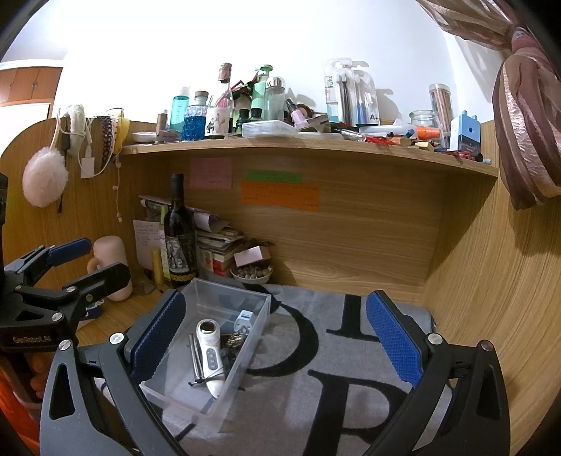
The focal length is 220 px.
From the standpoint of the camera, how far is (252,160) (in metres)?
0.537

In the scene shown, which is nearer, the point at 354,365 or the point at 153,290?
the point at 354,365

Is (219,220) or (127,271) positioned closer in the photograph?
(127,271)

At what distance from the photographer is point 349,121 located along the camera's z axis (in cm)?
40.3

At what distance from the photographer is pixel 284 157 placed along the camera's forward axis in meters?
0.509

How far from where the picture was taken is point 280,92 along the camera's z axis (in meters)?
0.374

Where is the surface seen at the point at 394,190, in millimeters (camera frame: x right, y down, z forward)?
(281, -98, 444)

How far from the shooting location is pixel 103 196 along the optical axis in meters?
0.398

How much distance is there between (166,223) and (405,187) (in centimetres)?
55.0

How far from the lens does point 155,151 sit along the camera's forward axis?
14.39 inches

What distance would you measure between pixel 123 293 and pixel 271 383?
0.404 m

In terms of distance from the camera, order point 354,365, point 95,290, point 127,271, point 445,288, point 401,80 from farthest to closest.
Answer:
point 401,80 → point 445,288 → point 354,365 → point 127,271 → point 95,290

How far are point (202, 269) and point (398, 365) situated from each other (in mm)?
524

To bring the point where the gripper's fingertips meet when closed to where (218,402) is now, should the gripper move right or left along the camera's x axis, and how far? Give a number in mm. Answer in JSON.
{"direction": "left", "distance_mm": 66}

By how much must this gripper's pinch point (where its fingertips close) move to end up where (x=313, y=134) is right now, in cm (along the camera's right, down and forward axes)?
(5.4, -17.5, 15.1)

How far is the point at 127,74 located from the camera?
0.612m

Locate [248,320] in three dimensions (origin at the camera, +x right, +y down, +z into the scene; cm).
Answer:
(-4.7, 15.7, 36.2)

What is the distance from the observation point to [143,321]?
0.076 meters

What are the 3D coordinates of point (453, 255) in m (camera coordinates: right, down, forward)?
(0.370, 0.047, 0.335)

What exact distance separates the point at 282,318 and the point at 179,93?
1.941 ft

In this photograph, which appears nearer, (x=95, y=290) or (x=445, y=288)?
(x=95, y=290)

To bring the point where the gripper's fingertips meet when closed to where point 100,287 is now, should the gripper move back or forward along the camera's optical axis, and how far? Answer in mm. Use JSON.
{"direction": "back", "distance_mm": 29}

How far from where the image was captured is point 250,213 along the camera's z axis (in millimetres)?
579

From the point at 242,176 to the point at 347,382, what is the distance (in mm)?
523

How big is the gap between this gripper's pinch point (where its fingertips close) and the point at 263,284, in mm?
414

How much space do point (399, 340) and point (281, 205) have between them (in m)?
0.490

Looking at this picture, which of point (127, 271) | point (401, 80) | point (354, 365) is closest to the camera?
point (127, 271)
